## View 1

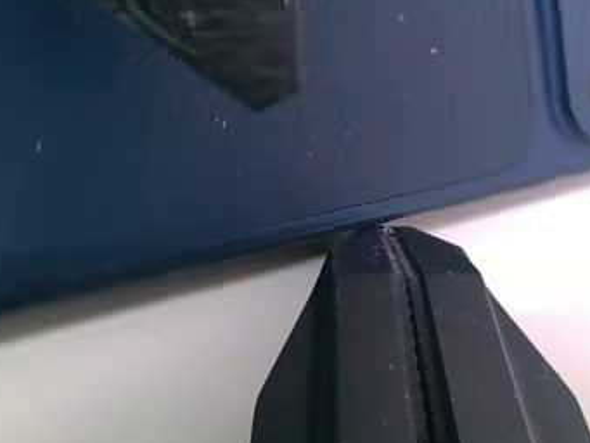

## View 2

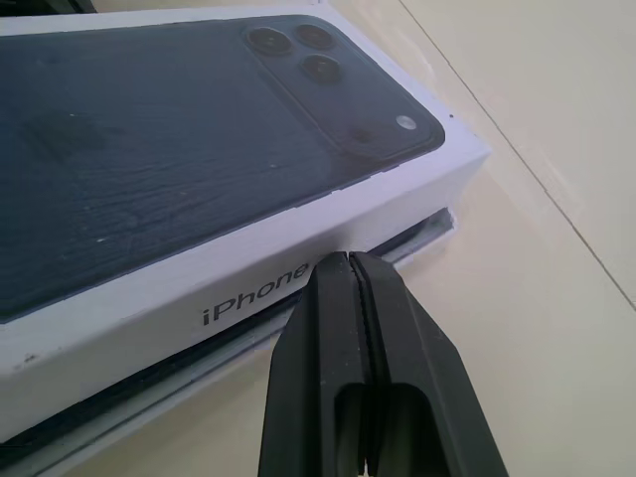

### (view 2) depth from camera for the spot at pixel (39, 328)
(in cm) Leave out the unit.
6.4

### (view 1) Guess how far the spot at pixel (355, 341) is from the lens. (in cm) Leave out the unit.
6.8

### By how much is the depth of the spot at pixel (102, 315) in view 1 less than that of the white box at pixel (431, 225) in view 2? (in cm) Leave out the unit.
5.3

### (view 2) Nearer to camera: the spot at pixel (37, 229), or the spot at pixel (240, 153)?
spot at pixel (37, 229)

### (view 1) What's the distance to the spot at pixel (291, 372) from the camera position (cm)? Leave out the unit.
6.8

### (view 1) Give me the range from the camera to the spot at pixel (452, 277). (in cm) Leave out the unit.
7.6

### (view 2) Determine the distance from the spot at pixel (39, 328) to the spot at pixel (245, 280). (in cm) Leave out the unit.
3.7

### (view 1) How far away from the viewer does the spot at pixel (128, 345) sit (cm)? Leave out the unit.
9.2

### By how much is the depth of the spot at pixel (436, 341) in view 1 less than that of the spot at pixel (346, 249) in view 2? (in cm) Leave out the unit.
3.6

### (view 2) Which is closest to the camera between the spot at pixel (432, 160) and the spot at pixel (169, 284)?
spot at pixel (169, 284)

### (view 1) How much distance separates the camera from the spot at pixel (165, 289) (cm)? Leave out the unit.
9.0

